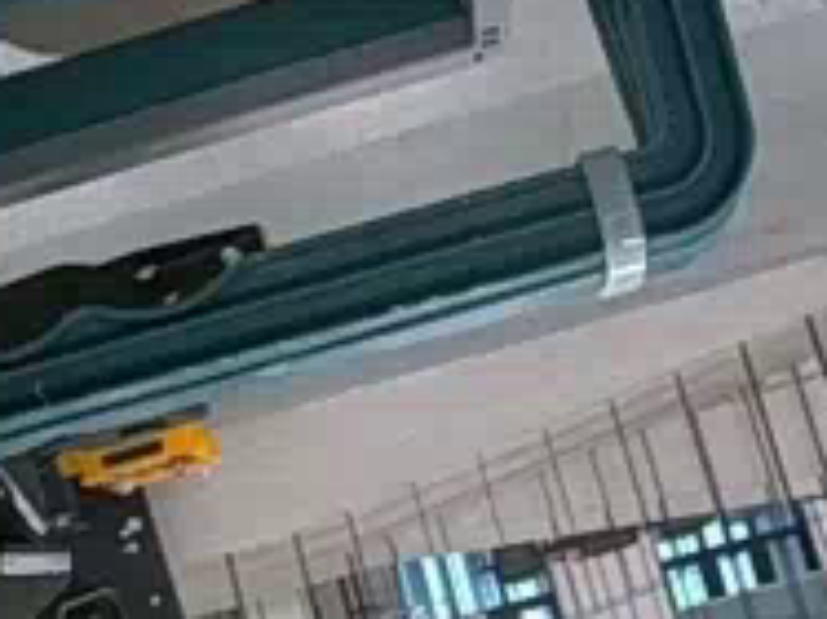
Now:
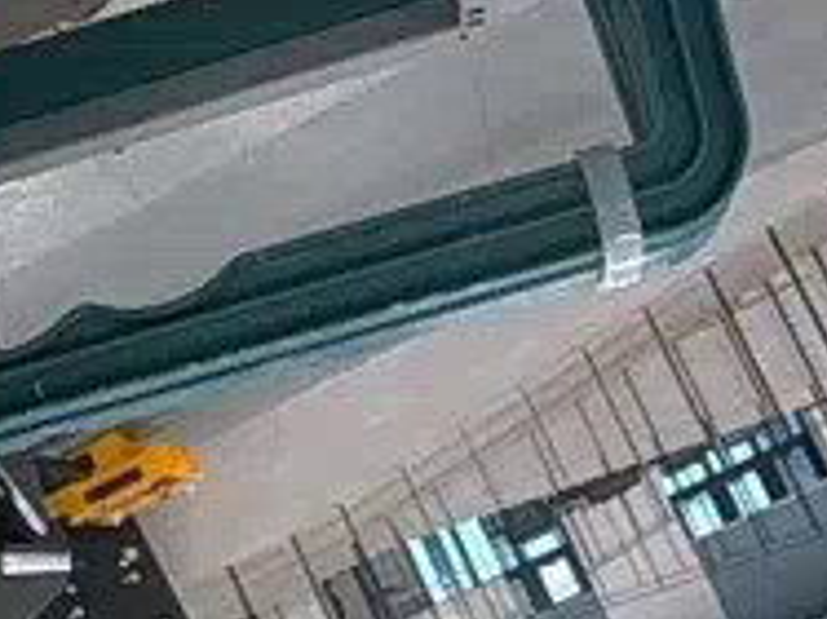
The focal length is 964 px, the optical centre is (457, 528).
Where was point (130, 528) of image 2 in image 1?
[138, 499]
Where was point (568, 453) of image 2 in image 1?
[575, 500]
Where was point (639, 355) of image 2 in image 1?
[661, 418]
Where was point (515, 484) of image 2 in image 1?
[518, 522]
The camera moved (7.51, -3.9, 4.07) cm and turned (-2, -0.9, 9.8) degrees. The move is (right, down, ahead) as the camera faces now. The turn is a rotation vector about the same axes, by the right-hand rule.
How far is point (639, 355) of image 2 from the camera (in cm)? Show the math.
Same point in image 1: (661, 418)
Lens distortion: small
With the camera's turn undone = (661, 418) rotated by (2, 0.9, -9.8) degrees = (653, 349)
Shift in x = 653 - 639 = 14 px
Pixels from centre = 653 - 457 = 196 px
Depth = (focal length * move right - pixels from centre * move ahead) / shift = (964 * 7.51 - 196 * 4.07) / 14 = (7239.64 - 797.72) / 14 = 6441.92 / 14 = 460.1 cm
